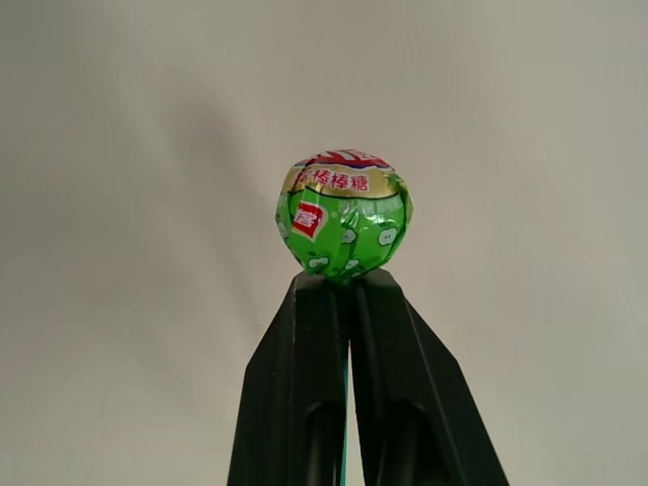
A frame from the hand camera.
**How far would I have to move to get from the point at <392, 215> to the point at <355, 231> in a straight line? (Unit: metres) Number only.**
0.009

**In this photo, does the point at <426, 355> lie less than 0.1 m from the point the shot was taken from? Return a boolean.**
True

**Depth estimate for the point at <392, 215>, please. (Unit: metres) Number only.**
0.079

